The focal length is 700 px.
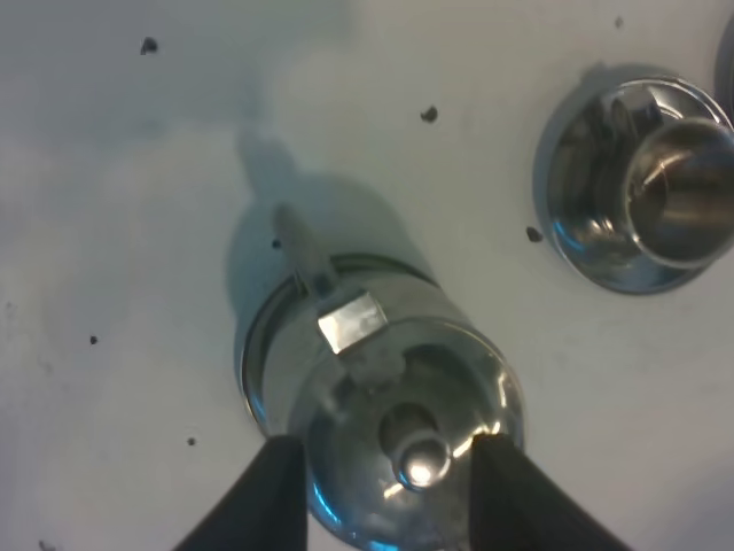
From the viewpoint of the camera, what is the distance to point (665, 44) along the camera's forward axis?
292 millimetres

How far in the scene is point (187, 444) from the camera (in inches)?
11.30

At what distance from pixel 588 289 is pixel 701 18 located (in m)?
0.12

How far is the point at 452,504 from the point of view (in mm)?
197

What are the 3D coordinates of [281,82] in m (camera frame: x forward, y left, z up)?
(0.269, 0.032, 0.073)

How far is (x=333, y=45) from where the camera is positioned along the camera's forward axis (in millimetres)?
270

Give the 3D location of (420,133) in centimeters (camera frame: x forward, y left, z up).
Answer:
(28.1, -2.2, 5.6)

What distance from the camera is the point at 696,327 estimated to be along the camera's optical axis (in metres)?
0.33

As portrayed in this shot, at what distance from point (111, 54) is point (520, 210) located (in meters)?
0.17

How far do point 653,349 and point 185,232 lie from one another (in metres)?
0.21

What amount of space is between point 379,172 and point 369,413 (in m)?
0.12

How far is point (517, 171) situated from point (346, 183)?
7.2cm

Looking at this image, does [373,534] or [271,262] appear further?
[271,262]

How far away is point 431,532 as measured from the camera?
200mm

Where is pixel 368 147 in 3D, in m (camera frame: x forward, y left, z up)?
(0.279, -0.001, 0.050)

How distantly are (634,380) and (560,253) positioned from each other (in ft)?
0.24

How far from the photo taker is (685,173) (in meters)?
0.28

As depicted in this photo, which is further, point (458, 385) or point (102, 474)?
point (102, 474)

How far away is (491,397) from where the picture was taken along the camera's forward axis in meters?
0.21

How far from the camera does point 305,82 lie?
27.0 centimetres
